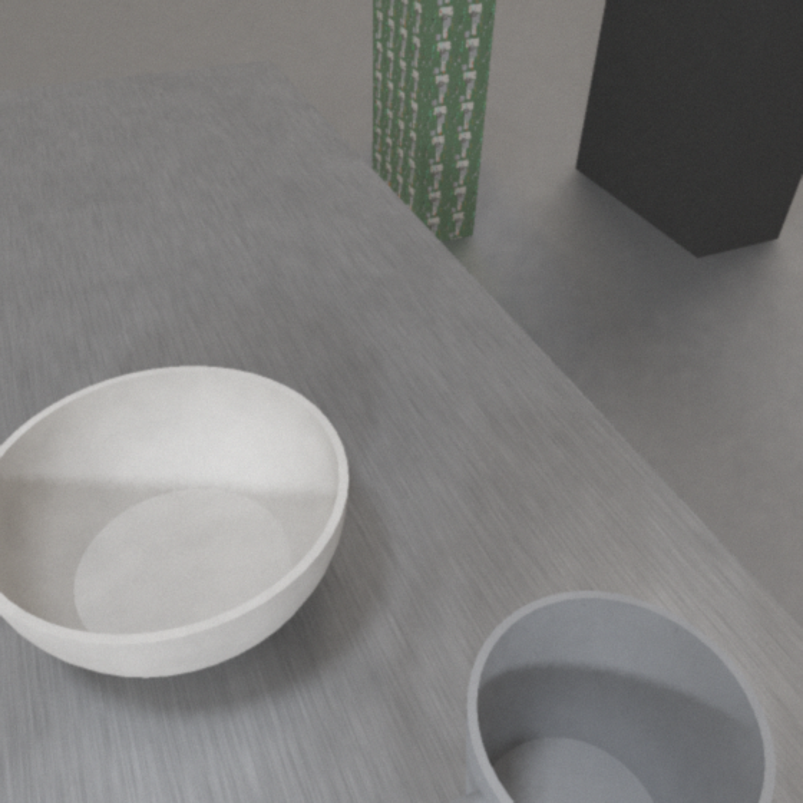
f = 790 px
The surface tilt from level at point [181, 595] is 0 deg.
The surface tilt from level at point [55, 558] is 53 deg.
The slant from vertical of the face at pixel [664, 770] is 5 deg.
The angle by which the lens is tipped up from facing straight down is 49 deg.
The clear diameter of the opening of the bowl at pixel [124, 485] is 0.130 m.
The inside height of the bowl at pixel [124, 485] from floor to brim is 0.051 m.
